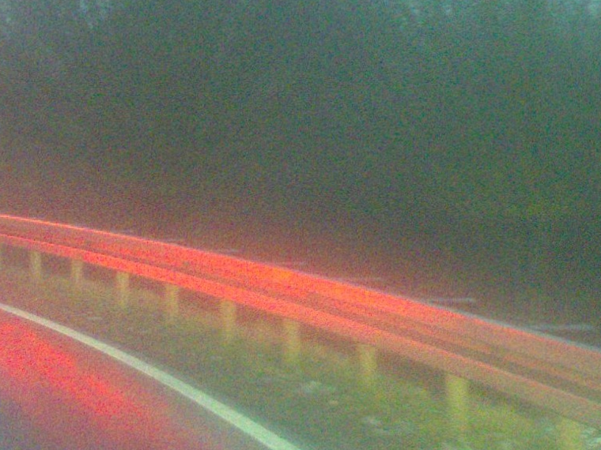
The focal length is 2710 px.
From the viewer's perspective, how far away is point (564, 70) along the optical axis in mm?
23744

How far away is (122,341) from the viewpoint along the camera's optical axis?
1983 cm

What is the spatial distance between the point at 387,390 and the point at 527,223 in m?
8.54

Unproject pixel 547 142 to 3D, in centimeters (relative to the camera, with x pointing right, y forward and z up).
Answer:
(213, 2357, 71)

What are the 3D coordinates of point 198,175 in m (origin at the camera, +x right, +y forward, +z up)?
(-1.33, 35.26, 0.63)

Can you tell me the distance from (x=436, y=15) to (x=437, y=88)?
3.23 feet

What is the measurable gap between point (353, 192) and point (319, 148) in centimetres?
557

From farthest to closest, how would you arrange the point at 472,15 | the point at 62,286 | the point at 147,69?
the point at 147,69 → the point at 62,286 → the point at 472,15

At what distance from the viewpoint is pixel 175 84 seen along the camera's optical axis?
1390 inches

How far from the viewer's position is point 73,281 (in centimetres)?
2738

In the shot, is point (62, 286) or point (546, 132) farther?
point (62, 286)

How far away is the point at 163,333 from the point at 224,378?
322cm

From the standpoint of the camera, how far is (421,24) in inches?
918

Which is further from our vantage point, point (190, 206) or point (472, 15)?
point (190, 206)

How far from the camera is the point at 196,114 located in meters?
35.6

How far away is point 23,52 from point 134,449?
527 cm

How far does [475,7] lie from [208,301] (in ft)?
11.3

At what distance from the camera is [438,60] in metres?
23.5

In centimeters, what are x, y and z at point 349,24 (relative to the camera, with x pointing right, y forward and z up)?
(43, 2359, 173)

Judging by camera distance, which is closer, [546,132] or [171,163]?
[546,132]

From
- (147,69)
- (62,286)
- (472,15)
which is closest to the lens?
(472,15)

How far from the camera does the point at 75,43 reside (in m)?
34.2

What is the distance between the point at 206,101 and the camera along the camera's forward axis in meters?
34.3
